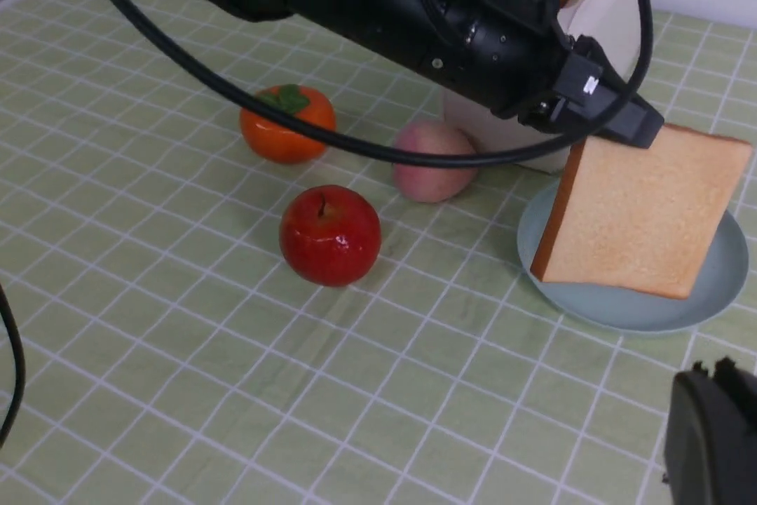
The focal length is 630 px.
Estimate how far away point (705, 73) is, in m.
0.712
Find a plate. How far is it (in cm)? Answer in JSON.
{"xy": [621, 309], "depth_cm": 50.5}
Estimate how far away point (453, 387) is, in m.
0.467
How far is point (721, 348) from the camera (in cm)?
48.0
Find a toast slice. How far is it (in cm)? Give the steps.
Position in the image: (643, 197)
Edges: (559, 183), (714, 235)
Size in pixels = sqrt((714 - 559)^2 + (235 - 183)^2) = 163 px
Actual size: about 11.2 cm
Distance from the camera = focal length * actual size / size in pixels = 630 * 11.2 / 163 = 43.3 cm
